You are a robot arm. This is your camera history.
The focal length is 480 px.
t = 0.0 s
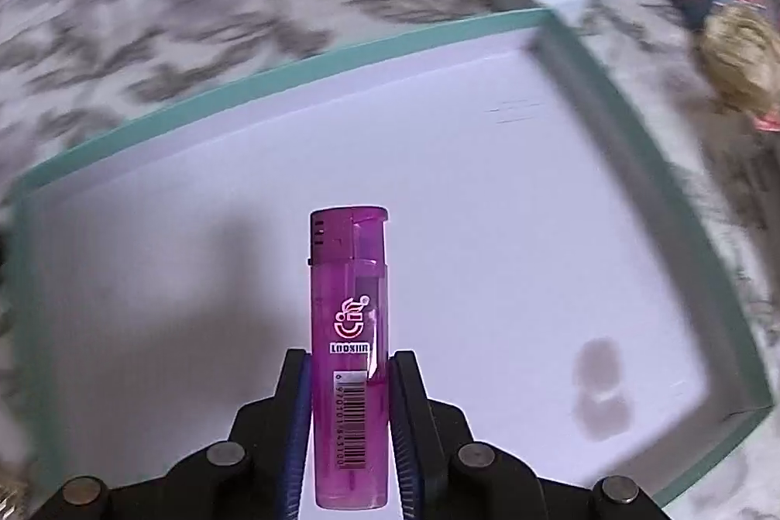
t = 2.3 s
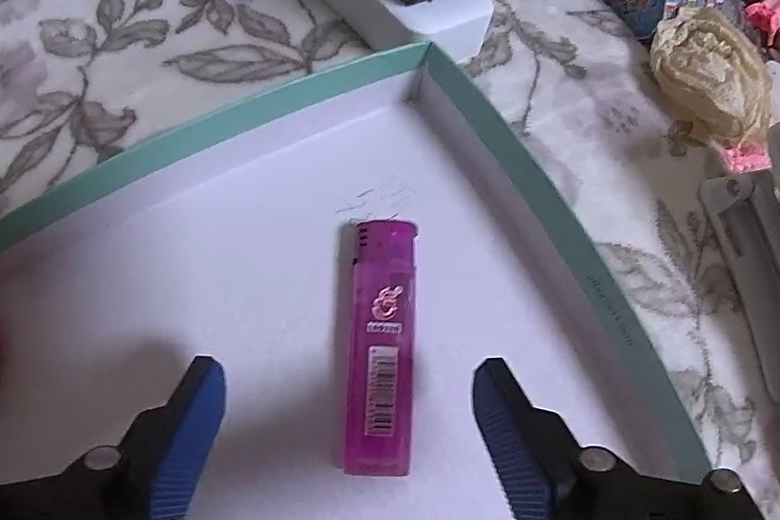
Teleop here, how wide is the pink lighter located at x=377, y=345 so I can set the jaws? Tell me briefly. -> Close to 1.9 cm.
